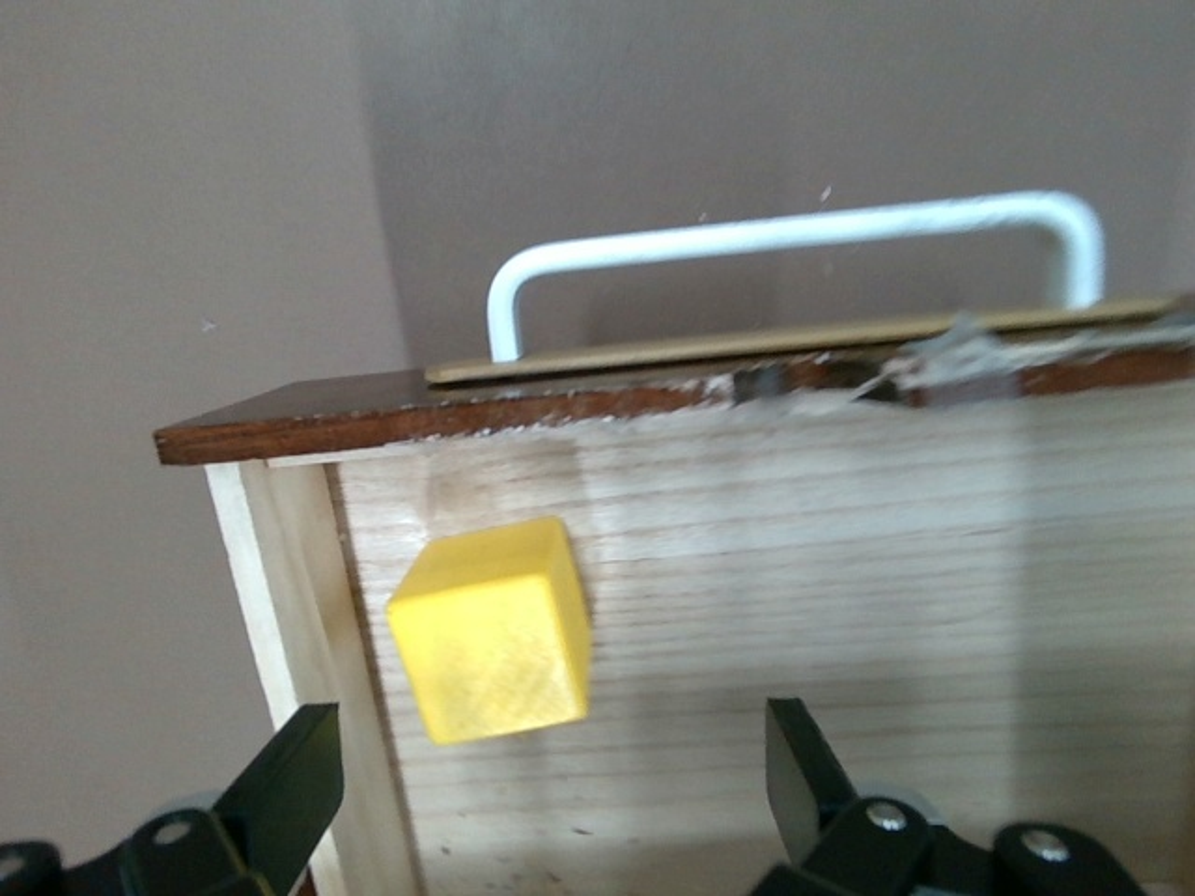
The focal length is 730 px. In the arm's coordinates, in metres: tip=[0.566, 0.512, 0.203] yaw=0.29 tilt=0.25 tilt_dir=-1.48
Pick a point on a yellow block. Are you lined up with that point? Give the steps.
Yellow block: at (488, 616)
Spot straight below the gripper: (568, 614)
Gap right in the image ≈ -0.021 m
Gap up in the image ≈ 0.003 m
Image right, in the arm's axes = (cos(yaw), sin(yaw)) = (cos(0.29), sin(0.29)) = (0.958, 0.286)
Image up, in the arm's axes = (-sin(yaw), cos(yaw)) = (-0.286, 0.958)
Move = gap right · image right + gap up · image up = -0.021 · (0.958, 0.286) + 0.003 · (-0.286, 0.958) = (-0.021, -0.003) m
New position = tip + move = (0.566, 0.512) + (-0.021, -0.003) = (0.545, 0.509) m
Length of the move = √((-0.021)² + (-0.003)²) = 0.021 m
Lined up (within 0.02 m)? 0.021 ≥ 0.02, so no
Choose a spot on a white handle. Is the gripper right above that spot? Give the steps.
White handle: at (1059, 213)
Spot straight below the gripper: (568, 614)
Gap right in the image ≈ 0.143 m
Gap up in the image ≈ 0.105 m
Image right, in the arm's axes = (cos(yaw), sin(yaw)) = (cos(0.29), sin(0.29)) = (0.958, 0.286)
Image up, in the arm's axes = (-sin(yaw), cos(yaw)) = (-0.286, 0.958)
Move = gap right · image right + gap up · image up = 0.143 · (0.958, 0.286) + 0.105 · (-0.286, 0.958) = (0.107, 0.141) m
New position = tip + move = (0.566, 0.512) + (0.107, 0.141) = (0.673, 0.653) m
Length of the move = √(0.107² + 0.141²) = 0.177 m
Lined up (within 0.02 m)? 0.177 ≥ 0.02, so no
